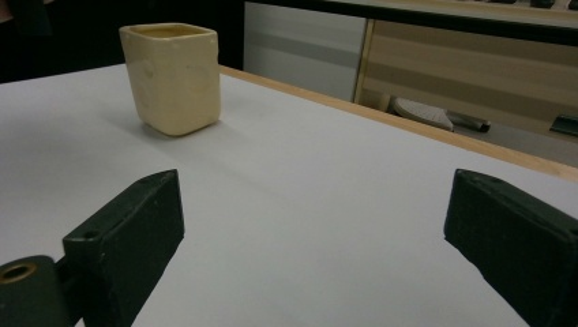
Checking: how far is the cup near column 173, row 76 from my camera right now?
Roughly 30.2 cm.
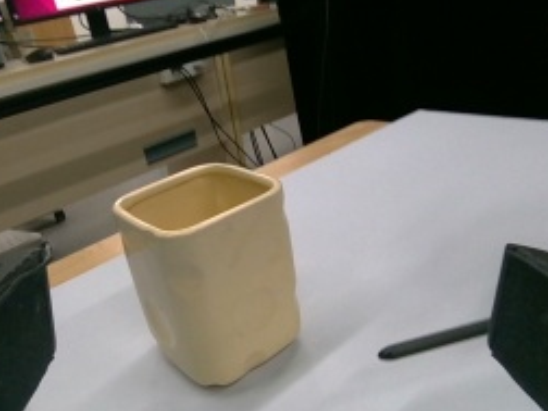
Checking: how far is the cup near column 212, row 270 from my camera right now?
Roughly 24.1 cm.
